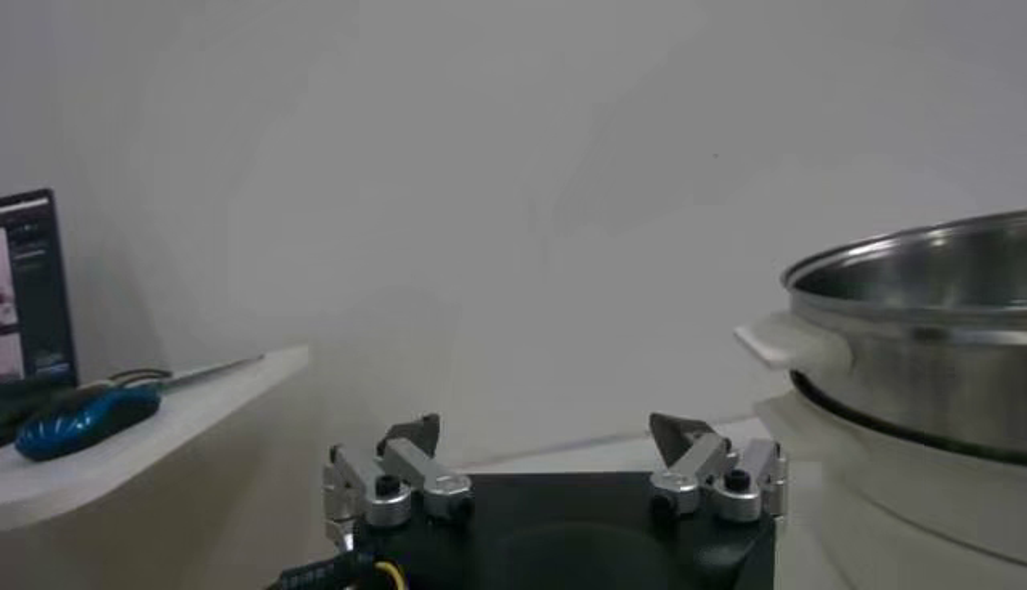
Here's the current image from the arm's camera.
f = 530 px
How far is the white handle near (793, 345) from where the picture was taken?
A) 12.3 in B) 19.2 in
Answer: A) 12.3 in
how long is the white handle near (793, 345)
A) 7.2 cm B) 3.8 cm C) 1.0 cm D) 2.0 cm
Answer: A) 7.2 cm
